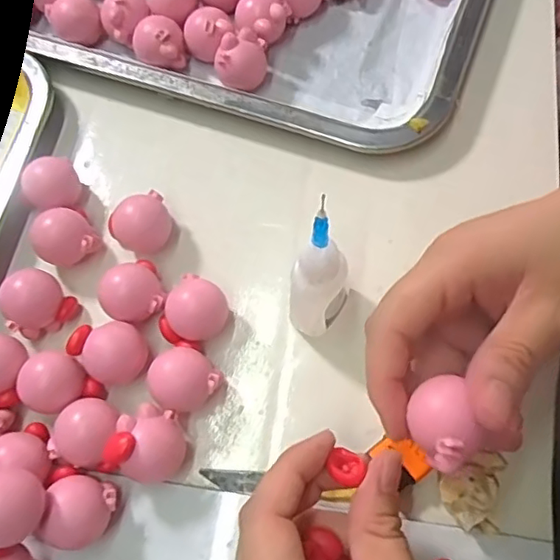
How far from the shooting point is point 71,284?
304mm

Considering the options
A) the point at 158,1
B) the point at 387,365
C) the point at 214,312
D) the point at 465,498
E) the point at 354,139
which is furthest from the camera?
the point at 158,1

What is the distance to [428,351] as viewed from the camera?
0.24 meters

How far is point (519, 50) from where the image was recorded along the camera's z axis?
0.34m

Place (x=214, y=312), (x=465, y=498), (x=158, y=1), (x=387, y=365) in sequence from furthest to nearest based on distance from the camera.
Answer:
(x=158, y=1)
(x=214, y=312)
(x=465, y=498)
(x=387, y=365)

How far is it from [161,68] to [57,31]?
0.07 metres

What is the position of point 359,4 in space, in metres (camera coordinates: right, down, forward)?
(0.049, -0.170, 0.357)

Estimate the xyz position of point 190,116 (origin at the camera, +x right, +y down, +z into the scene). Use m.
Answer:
(-0.052, -0.096, 0.340)

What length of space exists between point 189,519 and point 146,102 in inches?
9.18

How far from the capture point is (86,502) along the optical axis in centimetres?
24.2

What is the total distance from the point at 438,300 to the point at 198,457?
0.441 ft

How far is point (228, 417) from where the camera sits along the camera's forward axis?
0.901 ft

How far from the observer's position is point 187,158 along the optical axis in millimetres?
332

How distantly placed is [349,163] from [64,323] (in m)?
0.17

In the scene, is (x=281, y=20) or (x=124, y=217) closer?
(x=124, y=217)

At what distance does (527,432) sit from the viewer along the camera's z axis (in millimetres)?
264

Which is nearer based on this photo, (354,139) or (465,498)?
(465,498)

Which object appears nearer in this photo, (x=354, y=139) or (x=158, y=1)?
(x=354, y=139)

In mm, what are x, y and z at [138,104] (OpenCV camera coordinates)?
(-85, -105, 346)

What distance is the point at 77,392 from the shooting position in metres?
0.27

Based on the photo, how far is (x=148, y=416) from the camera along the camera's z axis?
0.25 m

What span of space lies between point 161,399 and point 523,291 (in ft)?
0.52

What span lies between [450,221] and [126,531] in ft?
0.71
